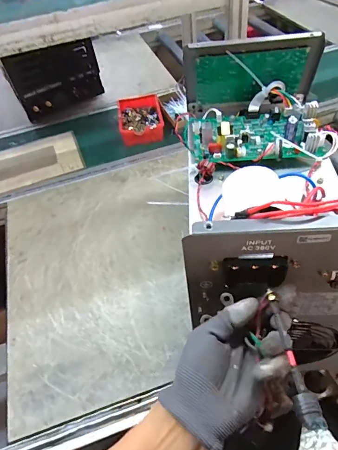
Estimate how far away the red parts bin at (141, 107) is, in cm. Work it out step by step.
Edge pixels: (141, 96), (141, 144)
Actual size ≈ 15.4 cm
Size in pixels = 144 − 96 = 48 px
Focal length ≈ 340 px
Distance from the camera = focal length × actual size / size in pixels = 340 × 15.4 / 48 = 109.1 cm
